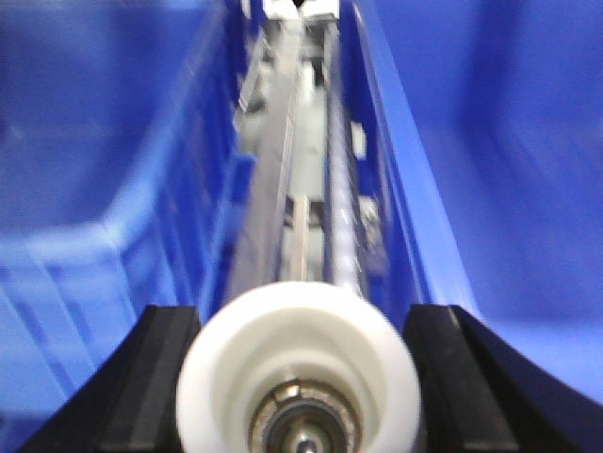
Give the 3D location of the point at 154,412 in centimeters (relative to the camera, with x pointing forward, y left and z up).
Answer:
(7.4, 2.3, -3.2)

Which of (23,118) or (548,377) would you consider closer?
(548,377)

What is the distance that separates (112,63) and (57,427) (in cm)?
57.6

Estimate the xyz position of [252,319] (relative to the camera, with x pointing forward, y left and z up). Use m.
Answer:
(0.095, 0.010, -0.022)

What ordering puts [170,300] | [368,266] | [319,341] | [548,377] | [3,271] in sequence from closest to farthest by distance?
[548,377] < [319,341] < [3,271] < [170,300] < [368,266]

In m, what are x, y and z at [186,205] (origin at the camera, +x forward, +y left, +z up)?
(0.355, 0.088, 0.005)

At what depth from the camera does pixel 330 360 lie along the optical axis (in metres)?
0.101

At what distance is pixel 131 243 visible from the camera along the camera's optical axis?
0.773 feet

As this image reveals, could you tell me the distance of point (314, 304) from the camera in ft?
0.318

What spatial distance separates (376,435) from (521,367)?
0.028 meters

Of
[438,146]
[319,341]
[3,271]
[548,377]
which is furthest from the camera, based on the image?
[438,146]

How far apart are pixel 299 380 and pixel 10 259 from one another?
178 millimetres

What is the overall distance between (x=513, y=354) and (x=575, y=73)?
563 mm

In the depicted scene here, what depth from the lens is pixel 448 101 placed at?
22.54 inches

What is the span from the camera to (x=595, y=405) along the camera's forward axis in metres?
0.070

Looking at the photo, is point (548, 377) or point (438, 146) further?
point (438, 146)

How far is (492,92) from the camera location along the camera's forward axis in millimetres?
560

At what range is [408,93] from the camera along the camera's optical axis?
0.567 m

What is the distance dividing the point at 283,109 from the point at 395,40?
0.167 m

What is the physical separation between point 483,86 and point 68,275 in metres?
0.503

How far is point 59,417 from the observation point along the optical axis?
7.1cm

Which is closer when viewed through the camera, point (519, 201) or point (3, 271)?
point (3, 271)

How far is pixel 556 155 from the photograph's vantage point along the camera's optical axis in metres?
0.543
